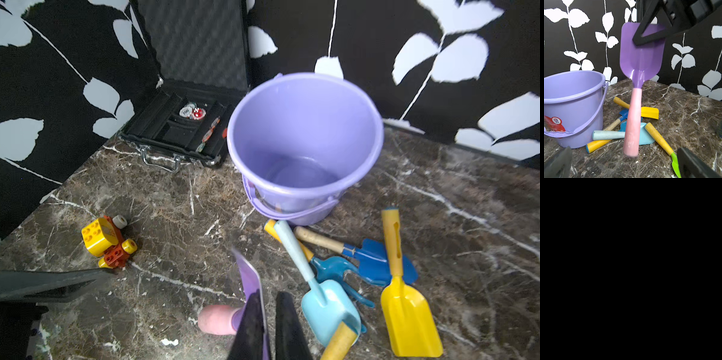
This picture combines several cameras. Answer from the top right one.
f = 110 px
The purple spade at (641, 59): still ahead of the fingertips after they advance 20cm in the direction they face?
Nope.
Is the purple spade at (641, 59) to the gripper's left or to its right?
In this image, the purple spade at (641, 59) sits on the gripper's right.
